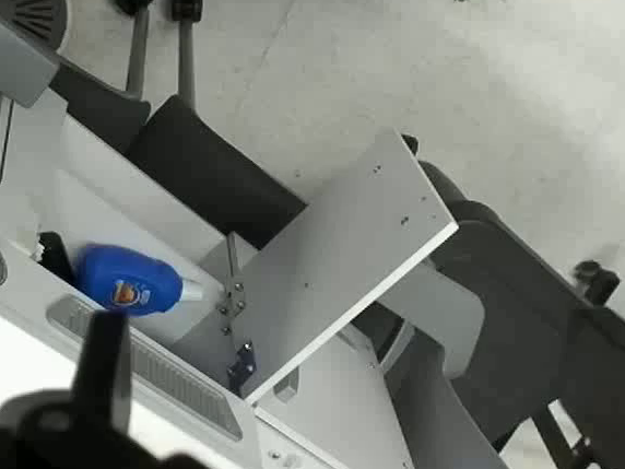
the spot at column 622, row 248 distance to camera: 1689 millimeters
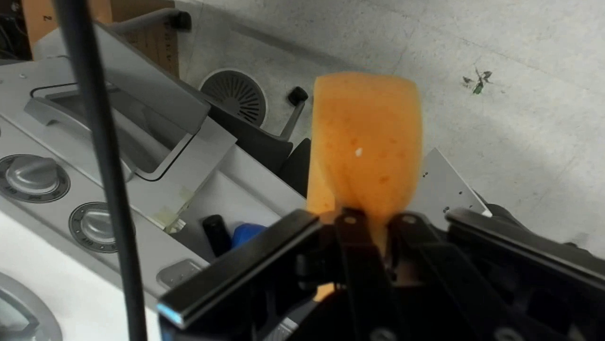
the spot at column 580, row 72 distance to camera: 976 millimeters
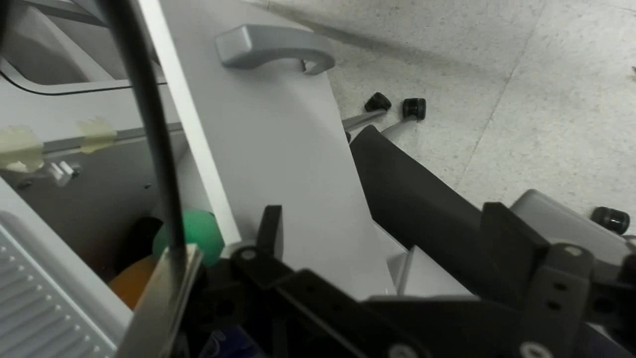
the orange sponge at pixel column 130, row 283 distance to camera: 344 millimeters
